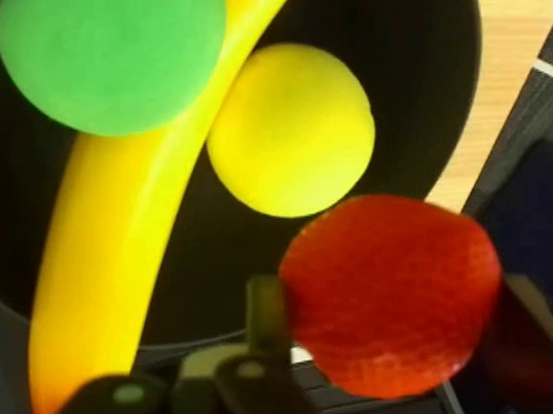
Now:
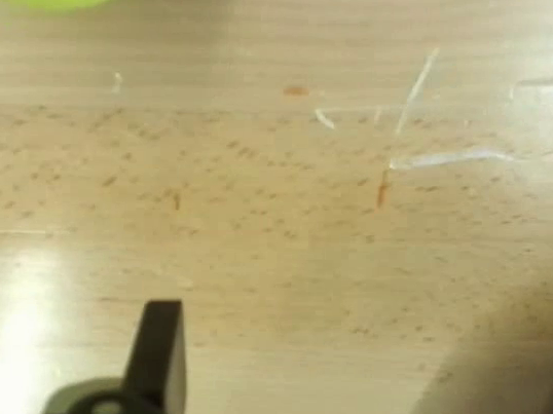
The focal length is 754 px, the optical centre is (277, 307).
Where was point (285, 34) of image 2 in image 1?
out of view
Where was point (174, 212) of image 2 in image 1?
out of view
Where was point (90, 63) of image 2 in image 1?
out of view
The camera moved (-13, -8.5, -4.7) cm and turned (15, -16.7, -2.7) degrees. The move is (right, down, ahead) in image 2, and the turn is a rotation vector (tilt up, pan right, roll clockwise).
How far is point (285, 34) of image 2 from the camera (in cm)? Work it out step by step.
Same point in image 1: out of view, so can't triangulate
Depth by eye ≈ 21.4 cm
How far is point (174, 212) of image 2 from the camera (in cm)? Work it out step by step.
Same point in image 1: out of view, so can't triangulate
Depth by eye ≈ 23.5 cm
